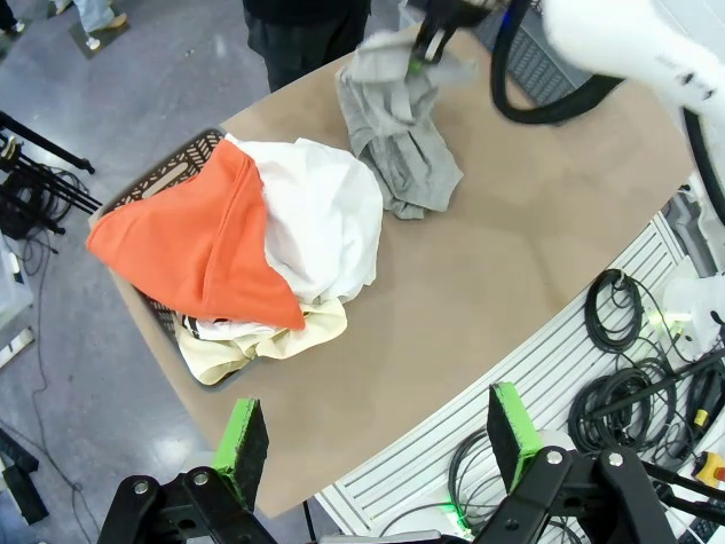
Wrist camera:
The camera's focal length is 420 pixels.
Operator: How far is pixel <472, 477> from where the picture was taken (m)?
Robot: around 0.723 m
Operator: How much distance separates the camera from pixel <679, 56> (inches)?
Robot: around 8.8 in
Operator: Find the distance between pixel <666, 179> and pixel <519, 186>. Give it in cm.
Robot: around 39.6 cm
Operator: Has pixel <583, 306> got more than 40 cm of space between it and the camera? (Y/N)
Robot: Y
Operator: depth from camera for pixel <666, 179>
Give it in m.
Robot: around 0.722 m
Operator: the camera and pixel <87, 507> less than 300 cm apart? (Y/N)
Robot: Y
